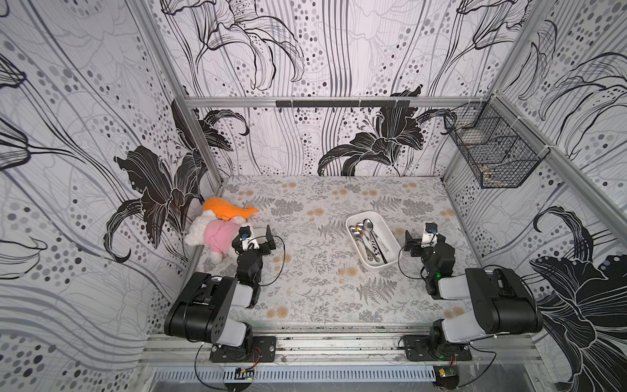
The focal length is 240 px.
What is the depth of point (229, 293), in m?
0.497
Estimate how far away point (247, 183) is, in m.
1.222
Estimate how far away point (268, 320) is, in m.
0.813
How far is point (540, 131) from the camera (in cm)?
74.1
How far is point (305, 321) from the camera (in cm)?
81.8
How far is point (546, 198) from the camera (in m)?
0.724
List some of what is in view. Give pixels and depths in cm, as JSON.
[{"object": "silver spoon spotted handle", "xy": [374, 247], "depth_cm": 95.8}]
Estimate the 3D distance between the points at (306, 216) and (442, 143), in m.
0.720
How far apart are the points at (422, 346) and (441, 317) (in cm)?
12.5
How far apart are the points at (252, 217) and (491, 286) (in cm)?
89.9
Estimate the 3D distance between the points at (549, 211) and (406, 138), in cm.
57.4
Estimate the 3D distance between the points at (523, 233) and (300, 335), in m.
0.821
